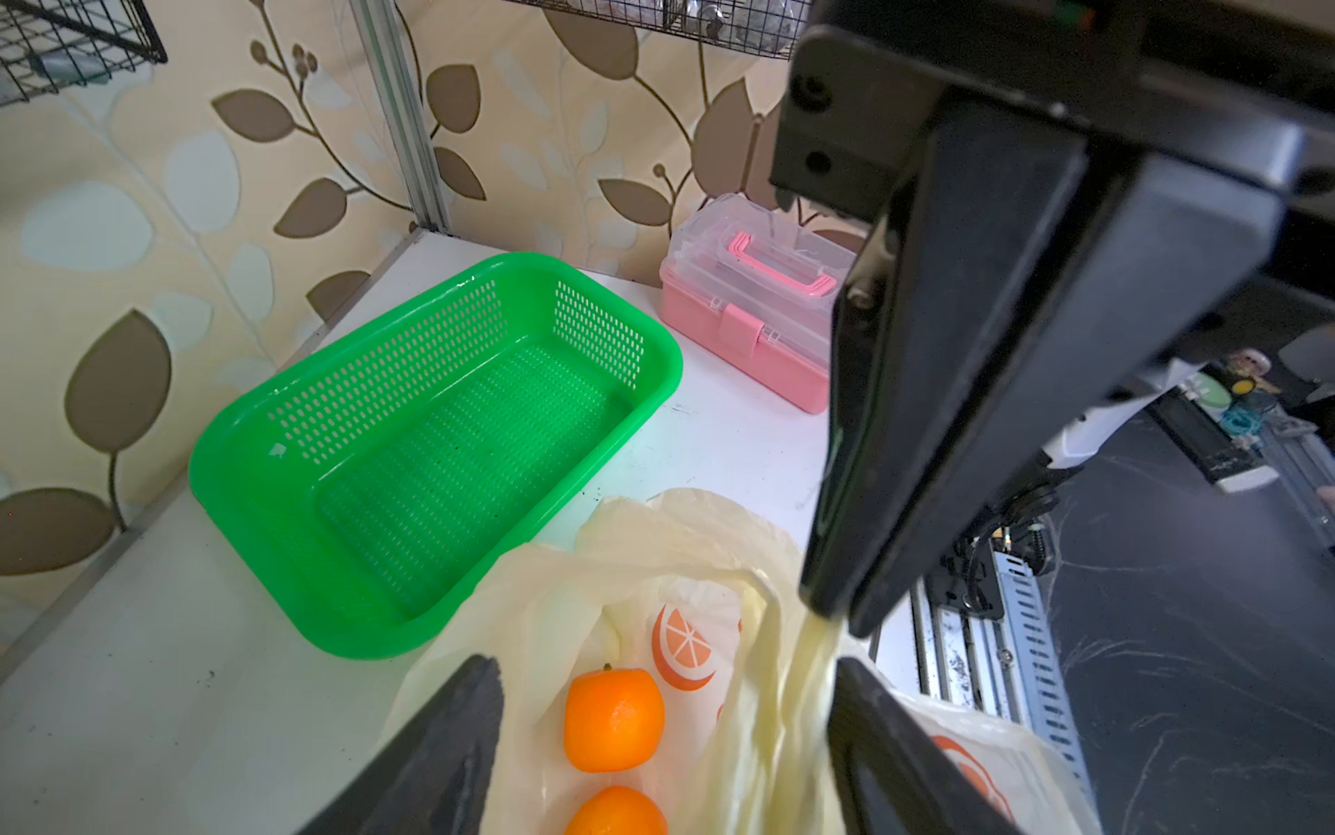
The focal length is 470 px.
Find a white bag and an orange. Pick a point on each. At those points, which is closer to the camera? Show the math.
White bag: at (758, 781), depth ≈ 9.7 cm
Orange: at (614, 703), depth ≈ 32.9 cm
Compare the depths: 9.7 < 32.9
Answer: white bag
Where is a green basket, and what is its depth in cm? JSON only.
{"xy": [400, 459], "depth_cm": 47.8}
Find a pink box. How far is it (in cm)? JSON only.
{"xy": [753, 273], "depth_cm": 53.0}
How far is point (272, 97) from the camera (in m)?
0.478
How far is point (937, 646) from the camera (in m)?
0.425
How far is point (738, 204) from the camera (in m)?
0.598
